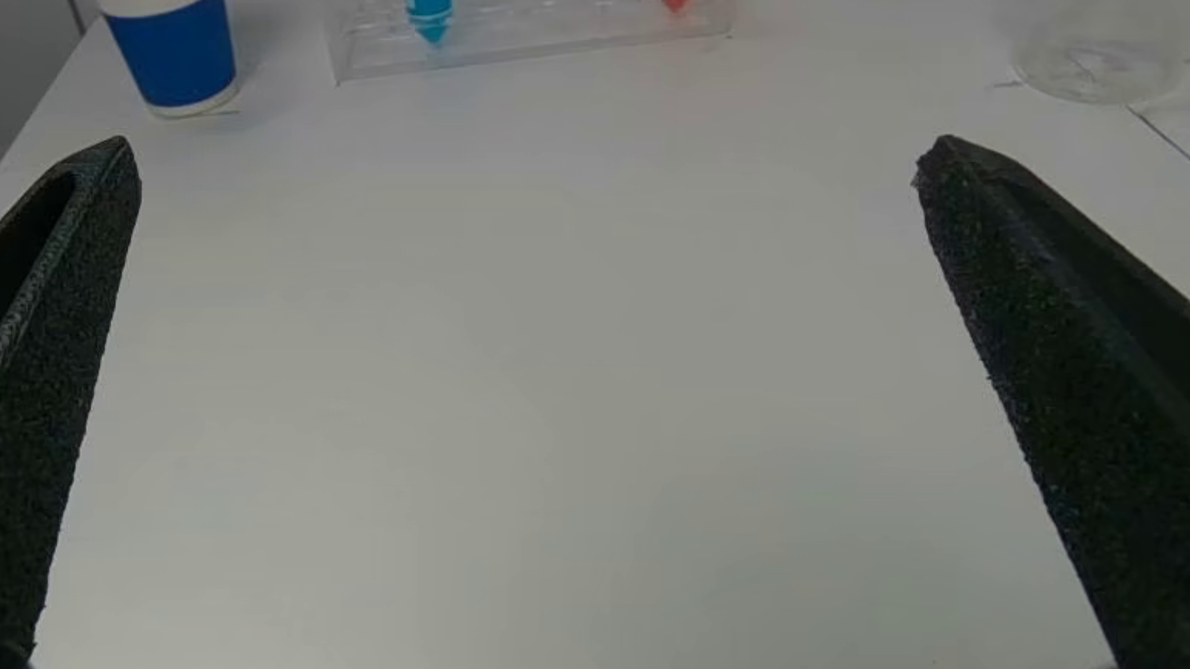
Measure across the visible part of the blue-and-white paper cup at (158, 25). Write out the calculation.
Actual size ≈ 6.6 cm
Opposite edges: (112, 32), (227, 15)
Size in the image = sqrt((227 - 112)^2 + (32 - 15)^2) = 116 px
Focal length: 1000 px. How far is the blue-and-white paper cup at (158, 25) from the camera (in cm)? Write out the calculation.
Depth = focal length * actual size / size in the image = 1000 * 6.6 / 116 = 56.9 cm
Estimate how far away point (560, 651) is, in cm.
29.7
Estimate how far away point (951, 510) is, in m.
0.317
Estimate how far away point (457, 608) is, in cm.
31.3
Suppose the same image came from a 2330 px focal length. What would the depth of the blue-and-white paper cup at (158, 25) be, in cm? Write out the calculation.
Depth = focal length * actual size / size in the image = 2330 * 6.6 / 116 = 132.6 cm
